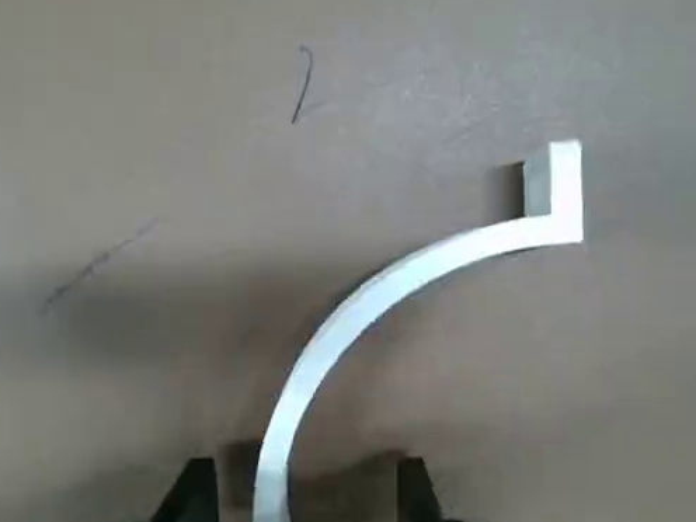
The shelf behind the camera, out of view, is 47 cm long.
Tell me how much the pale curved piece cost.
I can't tell its price from the photo.

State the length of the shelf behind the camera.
The shelf behind the camera is 47 cm long.

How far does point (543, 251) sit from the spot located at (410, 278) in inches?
Approximately 1.7 inches

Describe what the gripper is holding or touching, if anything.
The lower end of a pale curved piece is between the two dark jaws, but it isn't clear that they are touching it.

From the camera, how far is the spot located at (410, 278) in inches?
Approximately 5.3 inches

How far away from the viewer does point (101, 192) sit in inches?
Approximately 5.9 inches

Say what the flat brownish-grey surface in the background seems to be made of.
Possibly painted board or cardboard

